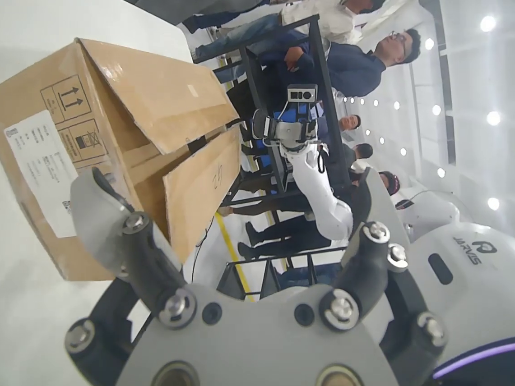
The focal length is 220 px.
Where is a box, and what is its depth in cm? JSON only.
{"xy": [142, 117], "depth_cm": 18.5}
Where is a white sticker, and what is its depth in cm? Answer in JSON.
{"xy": [40, 153], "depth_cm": 19.3}
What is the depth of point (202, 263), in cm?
164.8
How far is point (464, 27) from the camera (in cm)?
392.0
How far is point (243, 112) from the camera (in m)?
1.64
